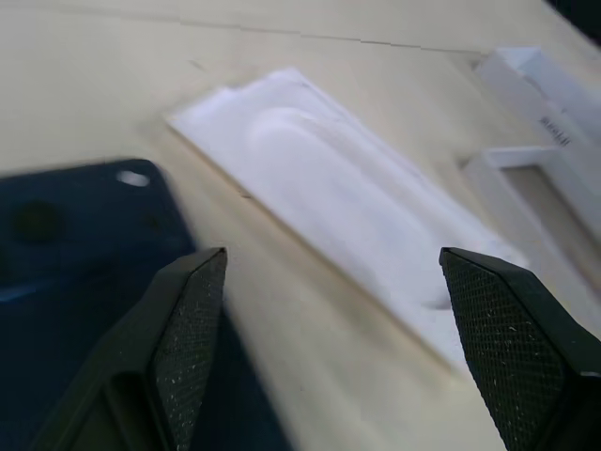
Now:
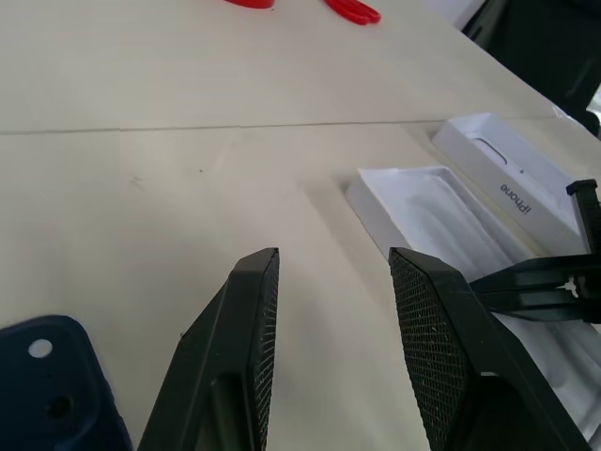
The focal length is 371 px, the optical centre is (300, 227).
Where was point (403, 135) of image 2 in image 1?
[447, 63]
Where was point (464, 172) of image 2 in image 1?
[505, 104]
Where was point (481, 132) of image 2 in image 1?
[526, 67]
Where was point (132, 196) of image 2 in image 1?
[196, 84]
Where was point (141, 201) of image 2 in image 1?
[204, 88]
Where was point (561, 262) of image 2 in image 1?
moved
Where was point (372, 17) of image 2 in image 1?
out of view
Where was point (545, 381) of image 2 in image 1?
on the gripper
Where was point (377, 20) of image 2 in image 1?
out of view
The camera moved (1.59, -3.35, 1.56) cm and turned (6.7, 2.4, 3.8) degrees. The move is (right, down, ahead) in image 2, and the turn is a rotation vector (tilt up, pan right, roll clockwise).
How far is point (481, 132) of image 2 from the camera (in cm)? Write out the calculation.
Match in image 1: (526, 67)
Lens distortion: small
With the camera's turn undone = (526, 67) rotated by (-6.7, -2.4, -3.8) degrees = (487, 106)
Parallax in y = 106 − 132 = -26 px
Pixels from centre = 106 − 227 = -121 px
Depth = (focal length × move down − pixels from centre × move ahead) ÷ parallax = (371 × (-3.35) − (-121) × 1.56) ÷ (-26) = (-1242.85 − (-188.76)) ÷ (-26) = -1054.09 ÷ (-26) = 40.5 cm
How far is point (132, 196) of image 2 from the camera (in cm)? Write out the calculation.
Match in image 1: (196, 84)
Lens distortion: small
With the camera's turn undone = (196, 84) rotated by (-6.7, -2.4, -3.8) degrees = (175, 138)
Parallax in y = 138 − 196 = -58 px
Pixels from centre = 138 − 227 = -89 px
Depth = (focal length × move down − pixels from centre × move ahead) ÷ parallax = (371 × (-3.35) − (-89) × 1.56) ÷ (-58) = (-1242.85 − (-138.84)) ÷ (-58) = -1104.01 ÷ (-58) = 19.0 cm
